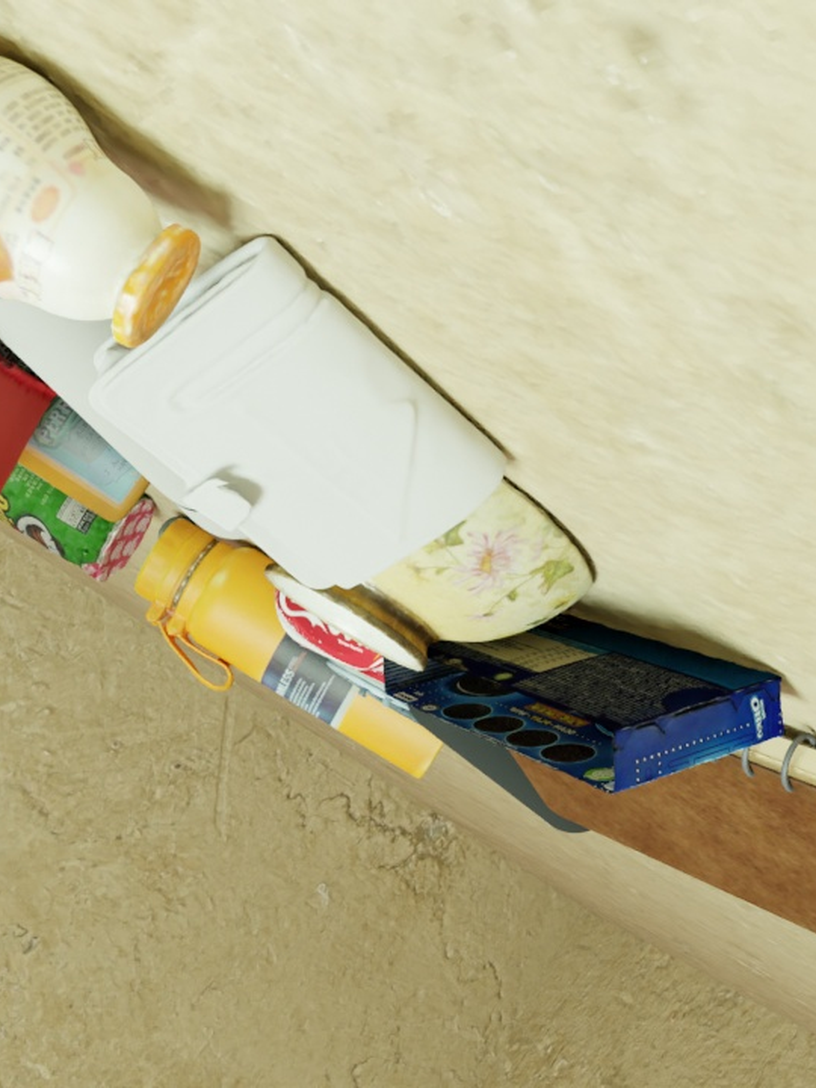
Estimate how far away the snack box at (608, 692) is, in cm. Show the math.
Edges: (434, 644), (767, 740)
Real size parallel to the image plane ~ 13.5 cm
Apparent size = sqrt((767 - 434)**2 + (740 - 644)**2) = 347 px
Focal length ~ 1390 px
Distance from the camera = focal length * real size / apparent size = 1390 * 13.5 / 347 = 54.1 cm
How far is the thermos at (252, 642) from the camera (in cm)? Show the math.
Edges: (140, 566), (440, 743)
Real size parallel to the image plane ~ 23.4 cm
Apparent size = sqrt((440 - 140)**2 + (743 - 566)**2) = 348 px
Distance from the camera = focal length * real size / apparent size = 1390 * 23.4 / 348 = 93.5 cm
